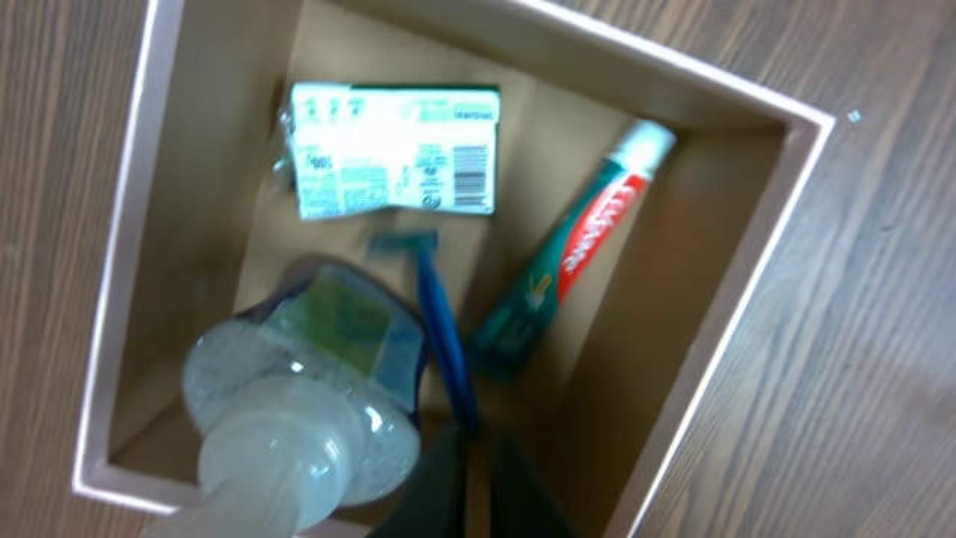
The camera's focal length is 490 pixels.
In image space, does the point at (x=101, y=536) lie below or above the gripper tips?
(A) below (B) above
A
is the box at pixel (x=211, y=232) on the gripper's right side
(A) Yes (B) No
B
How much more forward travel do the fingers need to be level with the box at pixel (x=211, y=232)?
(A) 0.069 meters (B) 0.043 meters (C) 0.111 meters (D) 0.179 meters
C
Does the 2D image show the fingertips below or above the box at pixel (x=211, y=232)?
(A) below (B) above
A
